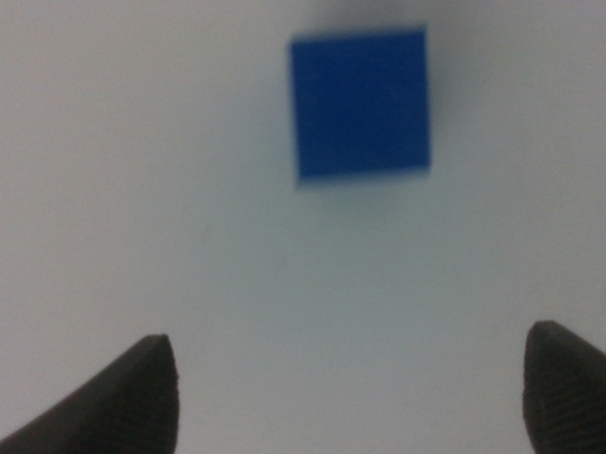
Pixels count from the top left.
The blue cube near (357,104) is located 0.11 meters from the end effector's fingertips.
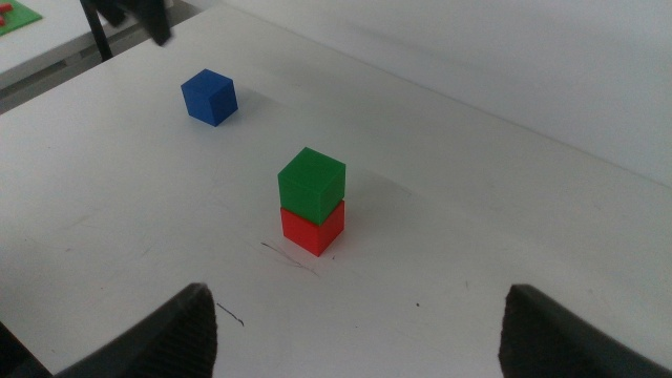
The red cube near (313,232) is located 0.39 meters from the end effector's fingertips.
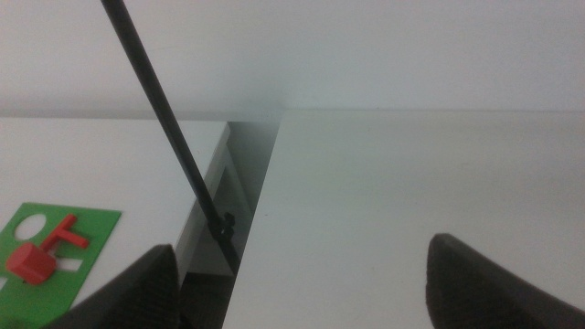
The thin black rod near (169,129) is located 0.42 meters from the end effector's fingertips.
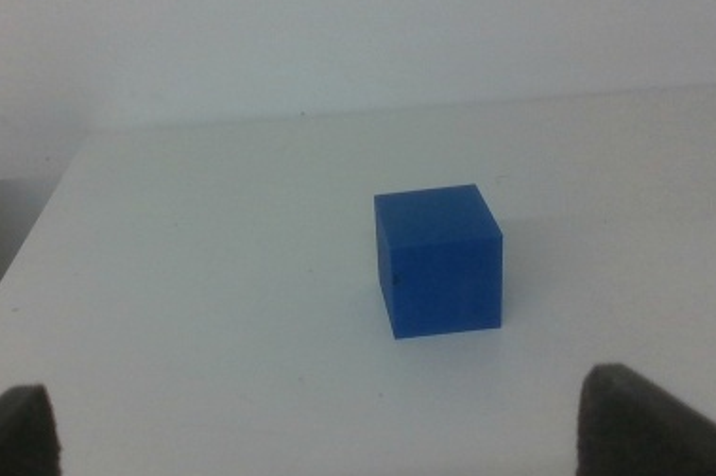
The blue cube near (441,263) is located 0.26 meters from the end effector's fingertips.
